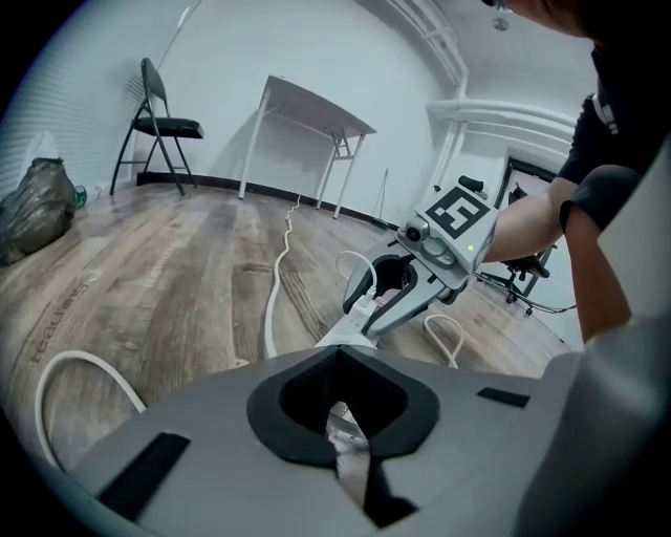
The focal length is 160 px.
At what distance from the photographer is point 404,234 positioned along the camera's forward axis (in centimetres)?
19.3

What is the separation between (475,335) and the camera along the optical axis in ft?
1.116

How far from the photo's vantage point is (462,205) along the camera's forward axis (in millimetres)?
142

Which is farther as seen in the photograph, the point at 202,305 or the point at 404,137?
the point at 404,137

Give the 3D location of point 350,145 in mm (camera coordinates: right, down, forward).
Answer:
(145, -1325, 1476)

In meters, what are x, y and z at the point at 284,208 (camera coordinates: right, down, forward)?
(-0.359, -0.399, 1.012)

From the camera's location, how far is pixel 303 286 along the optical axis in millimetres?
295

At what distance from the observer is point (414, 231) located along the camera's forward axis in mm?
174

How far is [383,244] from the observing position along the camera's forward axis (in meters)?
0.210

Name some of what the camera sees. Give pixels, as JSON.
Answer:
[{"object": "folding chair", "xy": [164, 121]}, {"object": "white table", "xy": [315, 115]}]

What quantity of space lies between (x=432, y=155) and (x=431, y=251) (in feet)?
10.277

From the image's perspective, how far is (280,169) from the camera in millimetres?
1310

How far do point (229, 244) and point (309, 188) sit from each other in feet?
4.747

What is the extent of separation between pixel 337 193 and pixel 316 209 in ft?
1.334

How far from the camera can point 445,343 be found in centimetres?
27.3

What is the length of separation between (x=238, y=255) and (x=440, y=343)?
45.3cm

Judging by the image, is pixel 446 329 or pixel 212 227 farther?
pixel 212 227

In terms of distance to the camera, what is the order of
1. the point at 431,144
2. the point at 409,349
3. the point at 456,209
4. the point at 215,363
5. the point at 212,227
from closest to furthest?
the point at 215,363, the point at 456,209, the point at 409,349, the point at 212,227, the point at 431,144
